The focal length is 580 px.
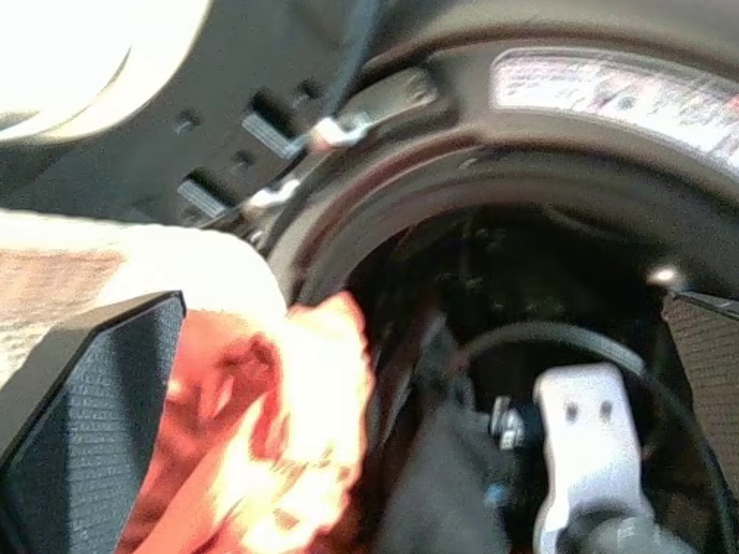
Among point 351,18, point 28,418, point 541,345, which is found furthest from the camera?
point 541,345

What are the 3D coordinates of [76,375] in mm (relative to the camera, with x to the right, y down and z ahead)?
(-37, 13, 73)

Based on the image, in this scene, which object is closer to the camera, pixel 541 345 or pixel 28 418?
pixel 28 418

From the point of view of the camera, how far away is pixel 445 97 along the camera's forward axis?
0.261 meters

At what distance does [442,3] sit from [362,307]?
0.557 feet

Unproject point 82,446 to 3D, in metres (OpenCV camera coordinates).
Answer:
(-0.037, 0.022, 0.074)

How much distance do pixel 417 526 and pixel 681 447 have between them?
13.9cm

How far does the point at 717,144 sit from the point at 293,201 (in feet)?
0.668

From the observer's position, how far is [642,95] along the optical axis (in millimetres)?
214

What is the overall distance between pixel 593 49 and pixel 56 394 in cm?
22.0

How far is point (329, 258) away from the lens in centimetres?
33.5

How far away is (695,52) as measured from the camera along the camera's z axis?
201 mm

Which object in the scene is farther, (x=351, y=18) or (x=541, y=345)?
(x=541, y=345)

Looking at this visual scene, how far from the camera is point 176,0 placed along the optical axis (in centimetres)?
21.8

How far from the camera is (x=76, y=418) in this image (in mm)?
72

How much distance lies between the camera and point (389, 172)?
11.50 inches

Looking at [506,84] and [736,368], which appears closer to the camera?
[736,368]

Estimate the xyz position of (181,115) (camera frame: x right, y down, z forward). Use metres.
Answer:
(-0.088, -0.076, 0.264)

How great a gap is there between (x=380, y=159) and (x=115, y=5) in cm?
13.6

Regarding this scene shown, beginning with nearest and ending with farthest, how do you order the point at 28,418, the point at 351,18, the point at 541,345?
the point at 28,418, the point at 351,18, the point at 541,345

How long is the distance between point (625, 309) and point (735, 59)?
11.3 centimetres

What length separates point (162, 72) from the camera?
24.5 cm

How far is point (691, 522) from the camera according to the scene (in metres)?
0.303
